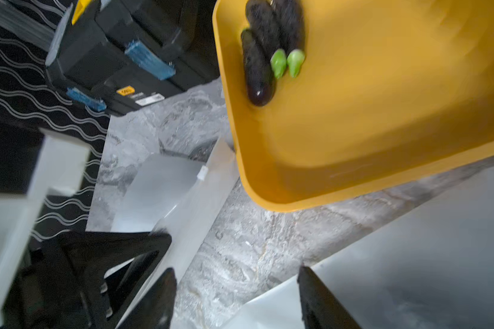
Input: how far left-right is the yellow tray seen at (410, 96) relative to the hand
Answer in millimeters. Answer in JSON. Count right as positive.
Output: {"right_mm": 179}
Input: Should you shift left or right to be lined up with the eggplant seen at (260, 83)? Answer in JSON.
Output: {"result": "right"}
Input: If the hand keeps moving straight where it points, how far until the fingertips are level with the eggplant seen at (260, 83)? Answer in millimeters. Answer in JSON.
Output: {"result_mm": 240}
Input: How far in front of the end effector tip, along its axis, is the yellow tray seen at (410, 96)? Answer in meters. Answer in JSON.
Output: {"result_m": 0.157}
